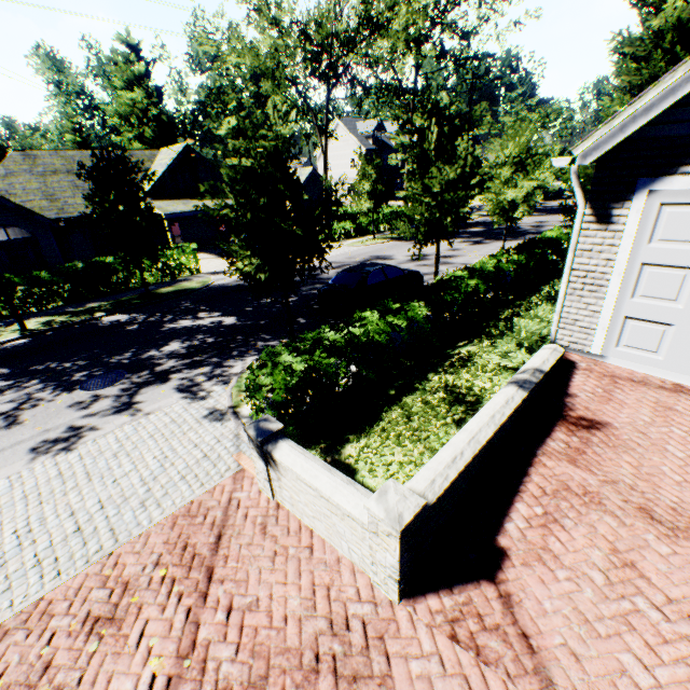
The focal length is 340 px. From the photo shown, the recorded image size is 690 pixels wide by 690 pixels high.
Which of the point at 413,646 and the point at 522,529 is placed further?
the point at 522,529

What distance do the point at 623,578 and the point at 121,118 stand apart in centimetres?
7228

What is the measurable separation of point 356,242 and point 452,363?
68.2ft

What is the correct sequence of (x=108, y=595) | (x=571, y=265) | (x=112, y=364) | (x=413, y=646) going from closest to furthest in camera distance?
(x=413, y=646)
(x=108, y=595)
(x=571, y=265)
(x=112, y=364)

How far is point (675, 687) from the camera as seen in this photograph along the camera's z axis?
268 centimetres

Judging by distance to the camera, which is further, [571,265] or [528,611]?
[571,265]

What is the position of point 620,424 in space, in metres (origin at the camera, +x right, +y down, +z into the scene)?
(4.33, 1.25, 5.42)

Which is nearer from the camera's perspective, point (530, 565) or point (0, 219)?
point (530, 565)

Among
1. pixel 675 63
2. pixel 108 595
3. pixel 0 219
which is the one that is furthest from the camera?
pixel 0 219

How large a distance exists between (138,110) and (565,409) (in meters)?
67.7

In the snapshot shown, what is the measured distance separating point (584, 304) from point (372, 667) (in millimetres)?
6426

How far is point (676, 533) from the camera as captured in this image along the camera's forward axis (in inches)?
144

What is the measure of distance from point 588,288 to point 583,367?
1.48m

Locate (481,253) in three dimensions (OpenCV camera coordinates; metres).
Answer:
(8.42, -5.62, 21.30)

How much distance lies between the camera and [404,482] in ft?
17.7

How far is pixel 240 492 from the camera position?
5.88m

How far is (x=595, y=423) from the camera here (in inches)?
217

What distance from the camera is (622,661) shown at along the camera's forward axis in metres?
2.89

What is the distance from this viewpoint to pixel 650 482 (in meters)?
4.34

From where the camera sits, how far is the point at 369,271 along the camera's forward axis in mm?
12641

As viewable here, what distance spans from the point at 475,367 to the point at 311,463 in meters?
4.74

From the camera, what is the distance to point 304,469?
450cm

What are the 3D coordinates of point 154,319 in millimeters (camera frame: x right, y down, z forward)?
(-7821, -1041, 14180)
